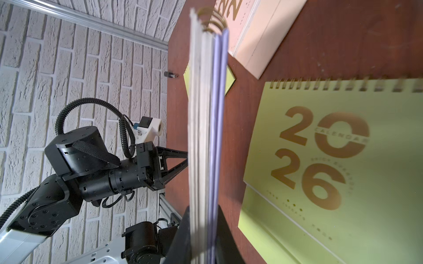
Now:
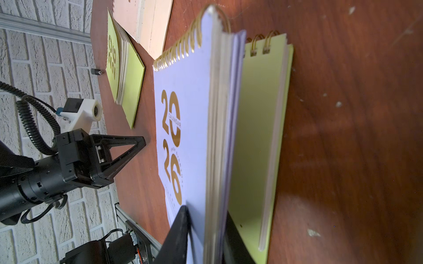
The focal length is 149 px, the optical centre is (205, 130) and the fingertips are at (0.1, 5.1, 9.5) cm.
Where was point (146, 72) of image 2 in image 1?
[235, 83]
